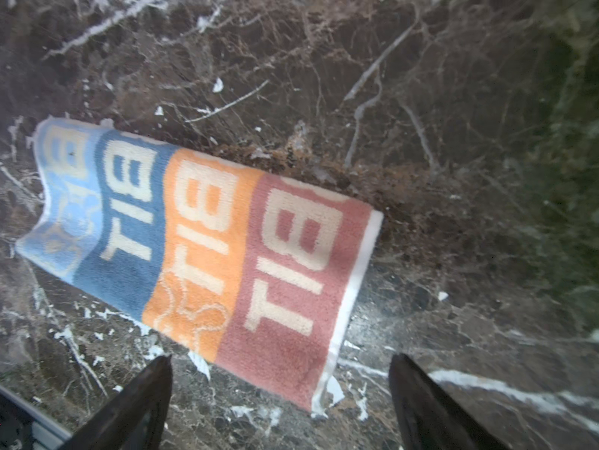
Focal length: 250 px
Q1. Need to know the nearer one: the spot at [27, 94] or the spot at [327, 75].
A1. Between the spot at [27, 94] and the spot at [327, 75], the one closer to the camera is the spot at [327, 75].

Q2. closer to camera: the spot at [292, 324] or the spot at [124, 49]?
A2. From the camera's viewpoint, the closer of the spot at [292, 324] and the spot at [124, 49] is the spot at [292, 324].

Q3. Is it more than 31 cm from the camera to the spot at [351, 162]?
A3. No.

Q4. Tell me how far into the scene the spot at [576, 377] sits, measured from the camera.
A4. The range from the camera to the spot at [576, 377] is 13.5 cm.

